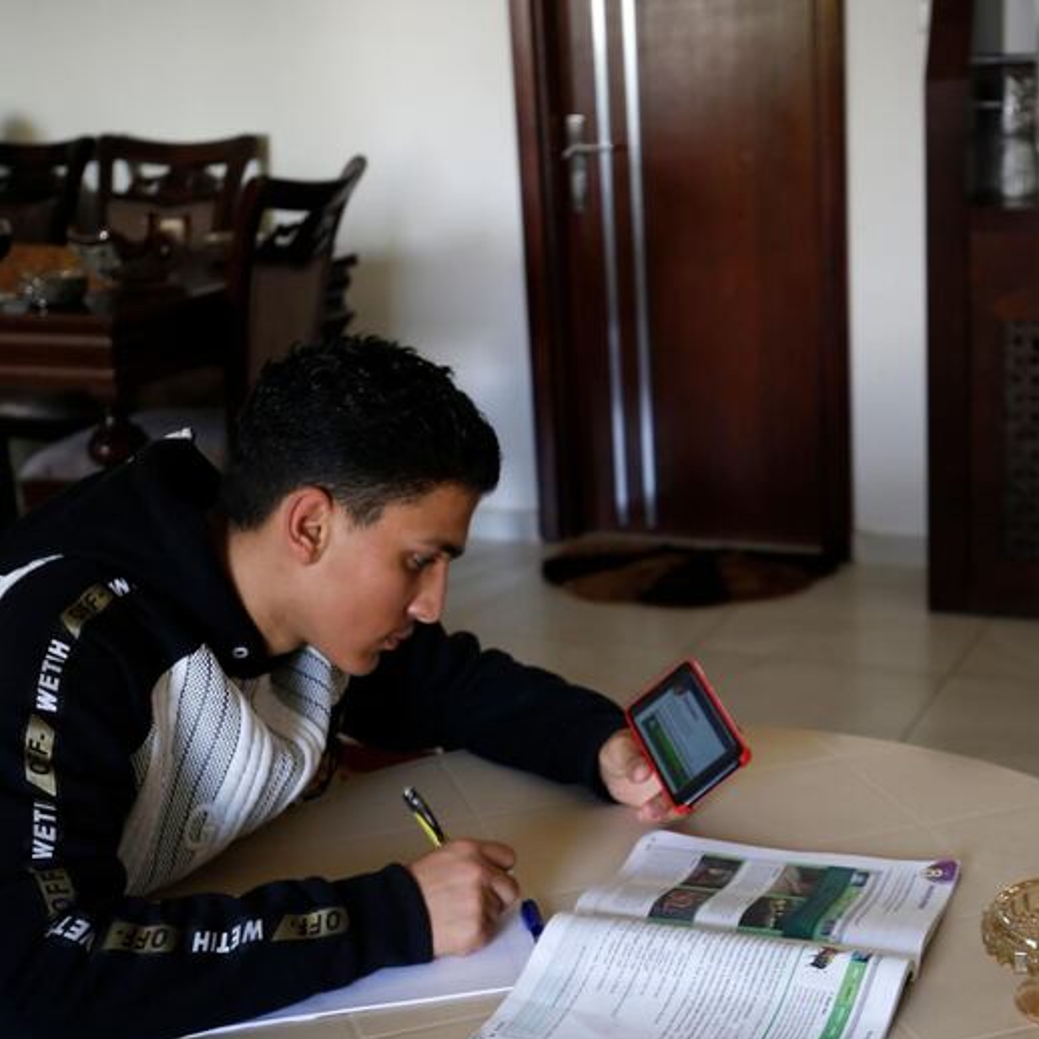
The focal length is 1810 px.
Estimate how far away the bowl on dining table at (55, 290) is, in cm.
334.2
